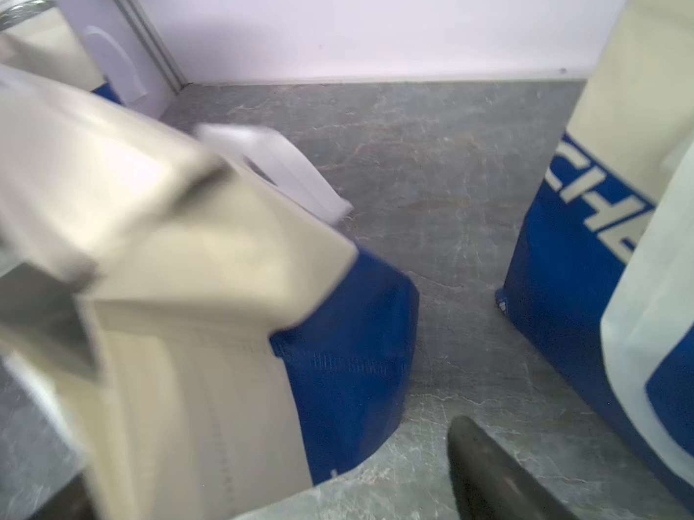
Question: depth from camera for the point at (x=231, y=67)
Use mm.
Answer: I'd estimate 649 mm.

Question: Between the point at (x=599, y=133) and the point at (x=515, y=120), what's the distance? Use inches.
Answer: Straight line: 12.0 in.

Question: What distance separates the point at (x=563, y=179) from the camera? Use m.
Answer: Roughly 0.196 m.

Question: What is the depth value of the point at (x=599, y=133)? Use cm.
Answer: 16.9 cm.

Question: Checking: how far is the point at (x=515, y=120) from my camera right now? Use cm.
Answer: Approximately 43.9 cm.

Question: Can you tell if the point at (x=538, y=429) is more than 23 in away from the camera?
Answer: No

